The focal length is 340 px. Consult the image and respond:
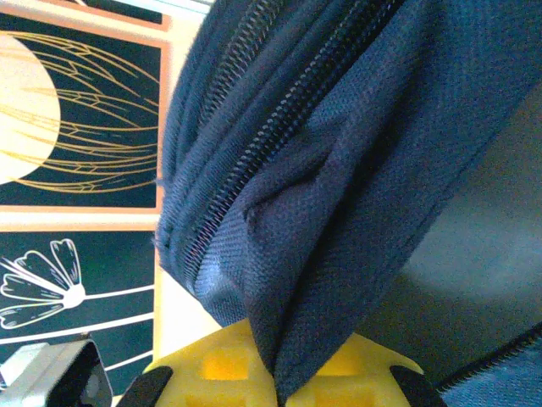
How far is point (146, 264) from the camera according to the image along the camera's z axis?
0.62 metres

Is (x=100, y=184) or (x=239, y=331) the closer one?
(x=239, y=331)

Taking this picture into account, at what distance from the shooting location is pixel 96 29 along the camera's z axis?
23.22 inches

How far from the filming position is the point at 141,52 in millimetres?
622

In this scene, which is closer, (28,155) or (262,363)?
(262,363)

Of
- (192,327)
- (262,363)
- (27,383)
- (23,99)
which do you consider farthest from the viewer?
(192,327)

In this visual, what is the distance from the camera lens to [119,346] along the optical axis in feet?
2.00

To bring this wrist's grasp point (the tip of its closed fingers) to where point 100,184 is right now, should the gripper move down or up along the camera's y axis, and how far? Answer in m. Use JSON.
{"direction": "up", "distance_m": 0.075}

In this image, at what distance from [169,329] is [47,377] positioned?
0.54 m

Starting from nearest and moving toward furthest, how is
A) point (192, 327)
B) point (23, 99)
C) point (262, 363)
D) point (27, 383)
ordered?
point (262, 363), point (27, 383), point (23, 99), point (192, 327)

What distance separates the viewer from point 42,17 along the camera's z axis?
556 mm

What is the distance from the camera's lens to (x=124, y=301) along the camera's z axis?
611 mm

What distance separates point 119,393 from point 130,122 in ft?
1.64

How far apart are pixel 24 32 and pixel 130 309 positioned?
1.648ft

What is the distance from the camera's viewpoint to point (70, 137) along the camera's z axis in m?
0.57

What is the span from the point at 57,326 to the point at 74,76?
43.1 cm

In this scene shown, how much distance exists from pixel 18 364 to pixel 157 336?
0.52m

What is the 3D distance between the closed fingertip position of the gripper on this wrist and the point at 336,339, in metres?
0.03

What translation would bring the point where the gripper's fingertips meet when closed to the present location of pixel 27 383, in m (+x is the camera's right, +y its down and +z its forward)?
(-0.105, 0.040, 0.048)

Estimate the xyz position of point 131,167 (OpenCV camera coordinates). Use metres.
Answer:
(-0.256, -0.073, 0.615)

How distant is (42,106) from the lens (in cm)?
55.7

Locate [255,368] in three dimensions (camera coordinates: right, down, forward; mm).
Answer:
(-3, 31, 64)

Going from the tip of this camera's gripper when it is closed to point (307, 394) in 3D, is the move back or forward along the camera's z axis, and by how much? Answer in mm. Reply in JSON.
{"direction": "back", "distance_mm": 37}

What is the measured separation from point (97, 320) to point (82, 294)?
2.17 inches

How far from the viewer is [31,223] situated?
55.0cm

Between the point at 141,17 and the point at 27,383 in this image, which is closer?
the point at 27,383

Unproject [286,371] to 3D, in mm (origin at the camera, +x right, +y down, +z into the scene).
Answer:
(3, 30, 61)
